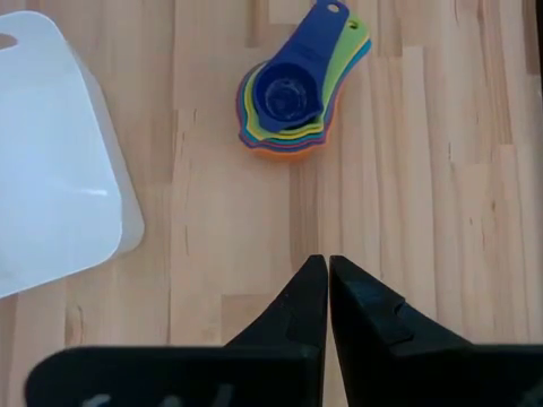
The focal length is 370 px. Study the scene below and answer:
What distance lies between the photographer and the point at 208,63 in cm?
36.4

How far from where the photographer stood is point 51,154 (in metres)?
0.348

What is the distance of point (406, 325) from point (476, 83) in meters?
0.394

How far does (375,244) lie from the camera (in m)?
0.354

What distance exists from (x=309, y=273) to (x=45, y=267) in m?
0.326

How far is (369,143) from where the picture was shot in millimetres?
363

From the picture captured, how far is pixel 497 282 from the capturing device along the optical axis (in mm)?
355

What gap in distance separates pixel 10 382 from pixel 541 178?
1.781 feet

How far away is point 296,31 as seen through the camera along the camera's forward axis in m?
0.297

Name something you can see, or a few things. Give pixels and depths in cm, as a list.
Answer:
- blue cup (283, 93): 30.0 cm
- handles (335, 36): 29.9 cm

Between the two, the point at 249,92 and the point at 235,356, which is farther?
the point at 249,92

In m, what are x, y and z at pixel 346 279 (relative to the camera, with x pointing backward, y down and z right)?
(-0.087, 0.018, 0.018)

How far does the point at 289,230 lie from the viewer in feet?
1.154

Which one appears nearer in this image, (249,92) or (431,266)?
(249,92)

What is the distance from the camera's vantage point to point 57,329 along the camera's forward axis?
0.336 metres

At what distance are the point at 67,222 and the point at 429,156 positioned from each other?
35.0 cm

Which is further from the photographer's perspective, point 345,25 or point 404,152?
point 404,152

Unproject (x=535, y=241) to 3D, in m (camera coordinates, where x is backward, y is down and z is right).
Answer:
(-0.361, 0.039, 0.274)
